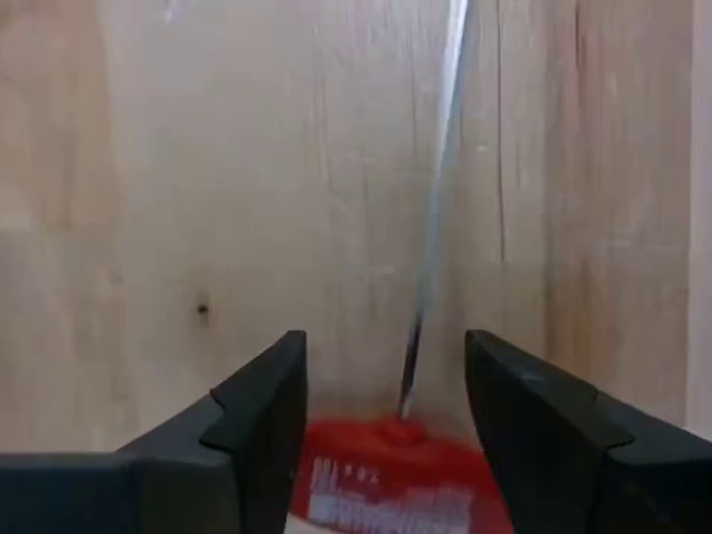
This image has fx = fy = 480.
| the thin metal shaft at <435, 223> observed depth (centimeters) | 11 |
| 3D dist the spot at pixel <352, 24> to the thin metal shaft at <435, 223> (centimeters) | 5 |
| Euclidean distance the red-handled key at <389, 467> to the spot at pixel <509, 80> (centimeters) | 9 |
